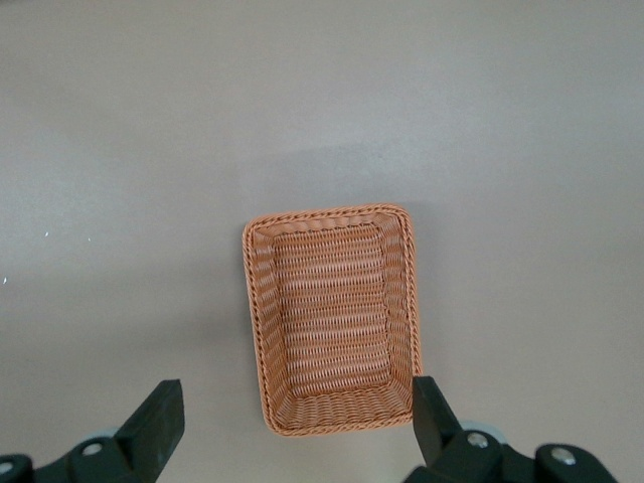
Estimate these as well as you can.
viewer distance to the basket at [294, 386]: 644 millimeters
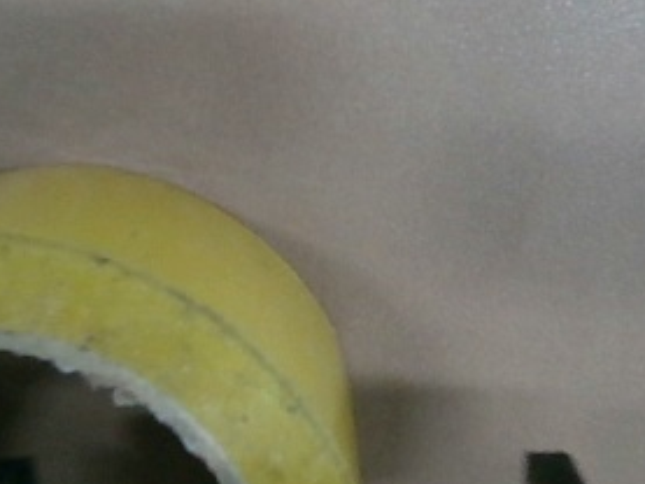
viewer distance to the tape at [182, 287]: 123 millimeters
